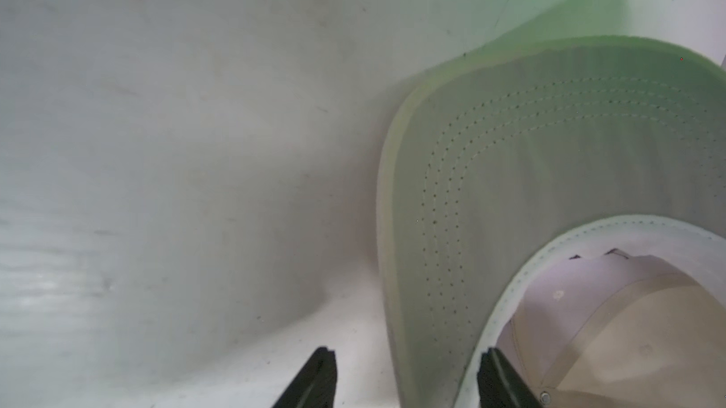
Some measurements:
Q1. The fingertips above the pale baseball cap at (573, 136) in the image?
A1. no

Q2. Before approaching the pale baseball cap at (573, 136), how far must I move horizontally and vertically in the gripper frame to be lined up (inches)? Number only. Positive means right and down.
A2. (2.4, -2.2)

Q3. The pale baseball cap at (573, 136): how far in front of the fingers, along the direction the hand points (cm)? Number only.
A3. 4.2

